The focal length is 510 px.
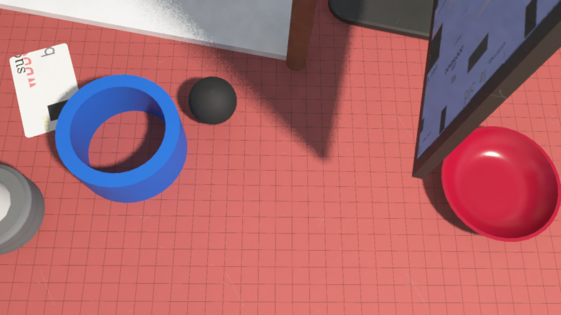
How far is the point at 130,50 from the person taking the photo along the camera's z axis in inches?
19.27

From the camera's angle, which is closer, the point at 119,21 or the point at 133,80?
the point at 133,80

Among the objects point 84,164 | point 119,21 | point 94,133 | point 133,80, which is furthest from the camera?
point 119,21

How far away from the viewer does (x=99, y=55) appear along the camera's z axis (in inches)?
19.15

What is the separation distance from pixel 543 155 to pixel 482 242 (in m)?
0.094

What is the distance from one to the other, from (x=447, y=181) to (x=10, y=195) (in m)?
0.361

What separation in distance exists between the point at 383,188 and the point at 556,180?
0.147 m

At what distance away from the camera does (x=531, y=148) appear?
0.453 m

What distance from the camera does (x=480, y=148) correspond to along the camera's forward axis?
0.462 metres

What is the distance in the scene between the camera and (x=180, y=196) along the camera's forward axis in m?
0.443

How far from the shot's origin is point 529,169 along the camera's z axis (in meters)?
0.456

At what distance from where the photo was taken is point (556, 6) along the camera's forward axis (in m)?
0.182

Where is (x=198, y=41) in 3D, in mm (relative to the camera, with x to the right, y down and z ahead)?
(-79, -112, 490)

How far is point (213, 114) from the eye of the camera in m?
0.435

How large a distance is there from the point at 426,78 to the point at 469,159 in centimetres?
13.1

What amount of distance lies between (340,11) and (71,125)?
0.273 meters

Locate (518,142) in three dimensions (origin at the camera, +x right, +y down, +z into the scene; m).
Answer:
(0.213, -0.013, 0.456)

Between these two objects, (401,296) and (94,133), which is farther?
(94,133)

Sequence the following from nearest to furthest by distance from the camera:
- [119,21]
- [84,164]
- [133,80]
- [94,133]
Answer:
[84,164] → [133,80] → [94,133] → [119,21]

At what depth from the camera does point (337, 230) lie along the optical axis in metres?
0.439

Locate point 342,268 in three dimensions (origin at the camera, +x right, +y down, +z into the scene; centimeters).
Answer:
(5.2, 9.3, 42.9)

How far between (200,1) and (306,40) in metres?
0.128
